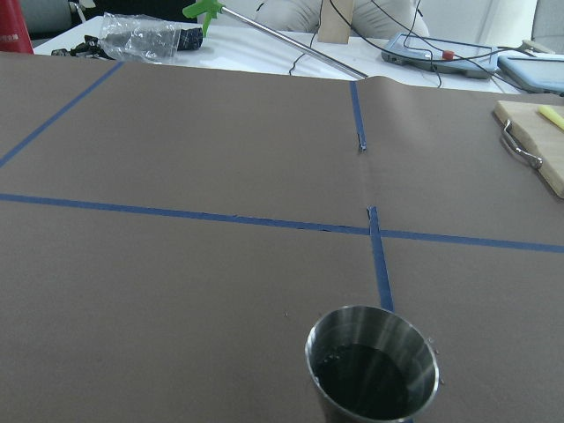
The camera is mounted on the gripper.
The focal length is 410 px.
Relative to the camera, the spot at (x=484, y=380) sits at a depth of 0.272 metres.
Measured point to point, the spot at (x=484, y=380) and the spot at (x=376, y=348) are 0.147 metres apart.
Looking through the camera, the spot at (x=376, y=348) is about 0.173 metres away.
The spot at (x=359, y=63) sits 1.101 metres from the camera.
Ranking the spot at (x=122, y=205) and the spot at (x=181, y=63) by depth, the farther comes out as the spot at (x=181, y=63).
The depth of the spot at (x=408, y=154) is 0.510 metres.
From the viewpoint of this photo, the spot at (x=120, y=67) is 0.697 metres away.
